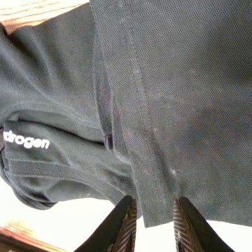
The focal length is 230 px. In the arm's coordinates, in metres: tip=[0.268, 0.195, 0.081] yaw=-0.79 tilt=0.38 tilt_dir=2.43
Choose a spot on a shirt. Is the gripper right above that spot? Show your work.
Shirt: at (226, 105)
Going straight down, the gripper lands at: (195, 130)
Offset right in the image ≈ 0.018 m
Offset up in the image ≈ 0.021 m
Image right, in the arm's axes = (cos(yaw), sin(yaw)) = (cos(-0.79), sin(-0.79)) = (0.704, -0.710)
Image up, in the arm's axes = (-sin(yaw), cos(yaw)) = (0.710, 0.704)
Move = offset right · image right + offset up · image up = 0.018 · (0.704, -0.710) + 0.021 · (0.710, 0.704) = (0.028, 0.002) m
New position = tip + move = (0.268, 0.195) + (0.028, 0.002) = (0.296, 0.197) m
Distance to move = √(0.028² + 0.002²) = 0.028 m
Lined up (within 0.02 m)? 0.028 ≥ 0.02, so no
